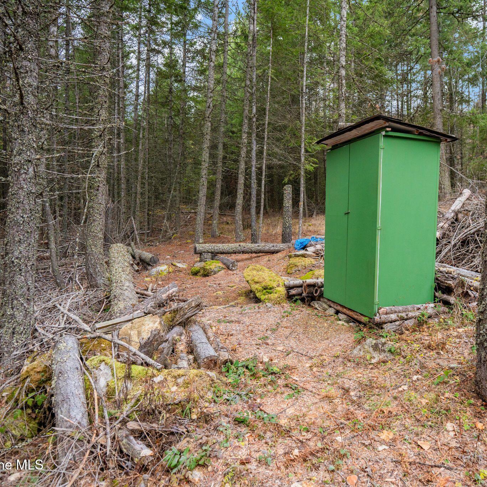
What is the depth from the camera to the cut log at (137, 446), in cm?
204.9
